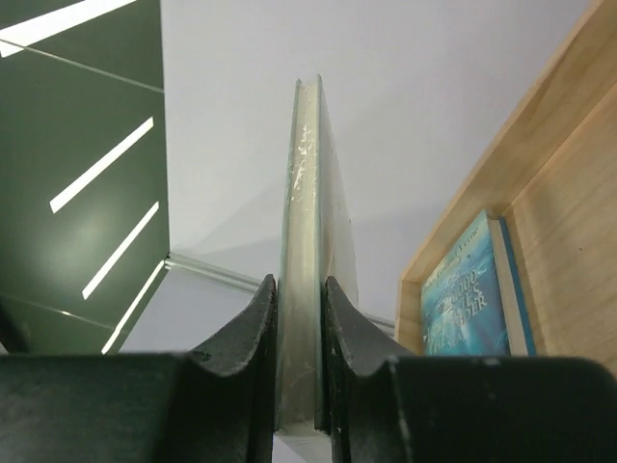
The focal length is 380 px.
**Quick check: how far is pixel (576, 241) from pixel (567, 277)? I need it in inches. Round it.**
1in

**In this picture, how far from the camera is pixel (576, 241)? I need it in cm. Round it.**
28cm

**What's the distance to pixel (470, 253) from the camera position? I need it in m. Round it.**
0.39m

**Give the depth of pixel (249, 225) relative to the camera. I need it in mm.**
836mm

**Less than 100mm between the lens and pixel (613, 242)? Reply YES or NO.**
NO

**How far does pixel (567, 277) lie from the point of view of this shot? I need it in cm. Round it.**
28cm

